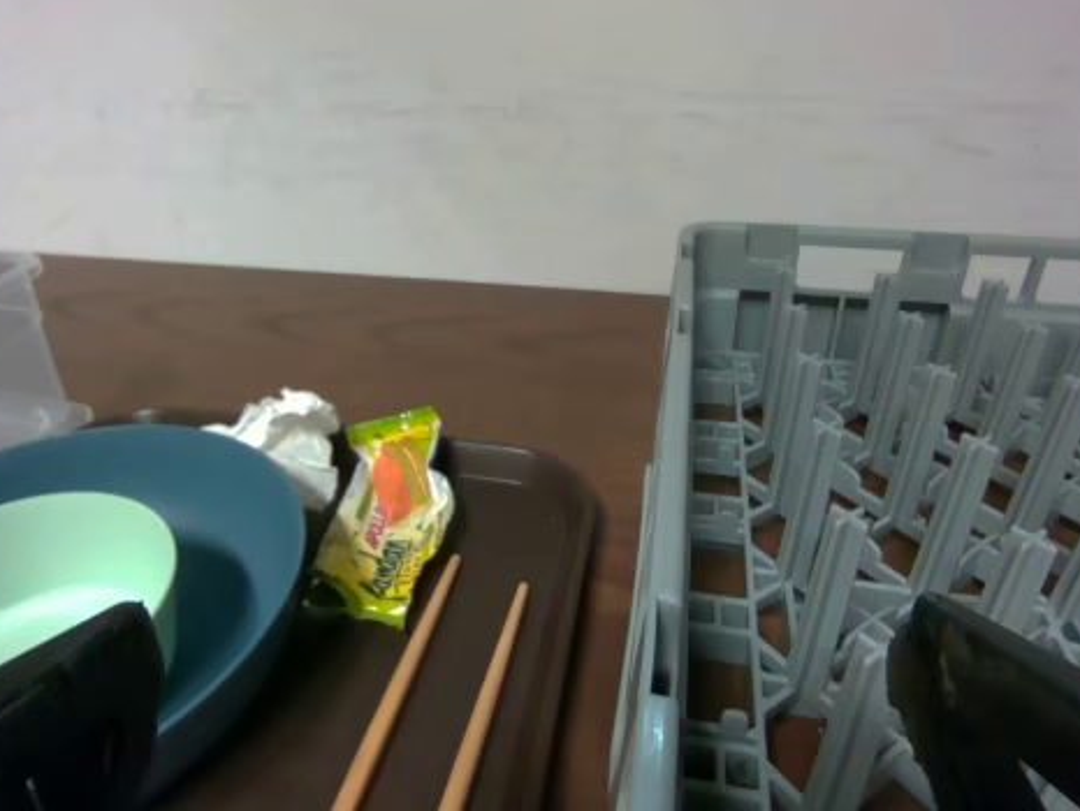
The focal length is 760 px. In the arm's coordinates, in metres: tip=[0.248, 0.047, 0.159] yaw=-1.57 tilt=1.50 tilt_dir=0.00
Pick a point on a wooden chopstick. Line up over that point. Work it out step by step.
Wooden chopstick: at (365, 763)
Spot straight below the gripper: below the image
Error right in the image ≈ -0.058 m
Error up in the image ≈ 0.096 m
Image right, in the arm's axes = (cos(yaw), sin(yaw)) = (cos(-1.57), sin(-1.57)) = (0.001, -1.000)
Image up, in the arm's axes = (-sin(yaw), cos(yaw)) = (1.000, 0.001)
Move = error right · image right + error up · image up = -0.058 · (0.001, -1.000) + 0.096 · (1.000, 0.001) = (0.096, 0.058) m
New position = tip + move = (0.248, 0.047) + (0.096, 0.058) = (0.344, 0.105) m
Length of the move = √(0.096² + 0.058²) = 0.112 m
Lined up before the move (within 0.02 m)? 0.112 ≥ 0.02, so no
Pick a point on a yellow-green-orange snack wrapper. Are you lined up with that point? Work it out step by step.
Yellow-green-orange snack wrapper: at (385, 534)
Spot straight below the gripper: below the image
Error right in the image ≈ -0.067 m
Error up in the image ≈ 0.210 m
Image right, in the arm's axes = (cos(yaw), sin(yaw)) = (cos(-1.57), sin(-1.57)) = (0.001, -1.000)
Image up, in the arm's axes = (-sin(yaw), cos(yaw)) = (1.000, 0.001)
Move = error right · image right + error up · image up = -0.067 · (0.001, -1.000) + 0.210 · (1.000, 0.001) = (0.210, 0.067) m
New position = tip + move = (0.248, 0.047) + (0.210, 0.067) = (0.458, 0.114) m
Length of the move = √(0.210² + 0.067²) = 0.220 m
Lined up (within 0.02 m)? 0.220 ≥ 0.02, so no
